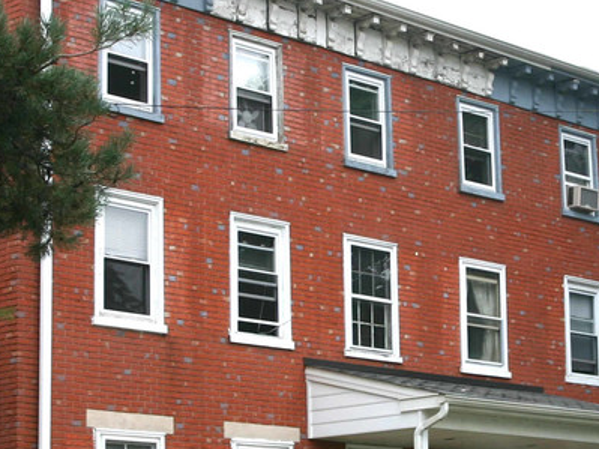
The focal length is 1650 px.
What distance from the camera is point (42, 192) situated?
1241 centimetres

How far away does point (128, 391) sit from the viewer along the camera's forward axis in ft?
66.3

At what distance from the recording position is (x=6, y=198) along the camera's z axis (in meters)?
12.4

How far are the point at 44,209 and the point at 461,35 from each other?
13.2 metres

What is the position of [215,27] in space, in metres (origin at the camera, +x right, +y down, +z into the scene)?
(-1.11, -2.60, 22.03)

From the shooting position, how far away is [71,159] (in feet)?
40.8

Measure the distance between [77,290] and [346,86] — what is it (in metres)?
5.67

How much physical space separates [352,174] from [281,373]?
322 centimetres

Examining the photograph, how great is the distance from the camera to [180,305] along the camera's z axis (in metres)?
21.0

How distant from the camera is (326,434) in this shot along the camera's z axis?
21.9 meters

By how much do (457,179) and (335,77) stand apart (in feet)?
8.93

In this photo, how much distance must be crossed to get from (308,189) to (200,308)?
8.64ft

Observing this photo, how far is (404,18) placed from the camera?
939 inches

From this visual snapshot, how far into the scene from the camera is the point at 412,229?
79.0ft

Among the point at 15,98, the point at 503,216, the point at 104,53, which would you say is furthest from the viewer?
the point at 503,216

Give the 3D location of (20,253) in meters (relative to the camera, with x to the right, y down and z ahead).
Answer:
(-3.29, 0.34, 19.67)

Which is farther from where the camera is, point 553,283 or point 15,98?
point 553,283

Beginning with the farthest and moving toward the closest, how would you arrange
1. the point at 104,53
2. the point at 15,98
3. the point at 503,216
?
1. the point at 503,216
2. the point at 104,53
3. the point at 15,98

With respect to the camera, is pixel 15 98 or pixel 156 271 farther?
pixel 156 271

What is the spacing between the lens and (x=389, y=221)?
77.9 feet

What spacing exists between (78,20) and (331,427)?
6.20 m

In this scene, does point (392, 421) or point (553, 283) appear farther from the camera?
point (553, 283)

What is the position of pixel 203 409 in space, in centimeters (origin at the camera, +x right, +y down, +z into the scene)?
(-121, 234, 2091)
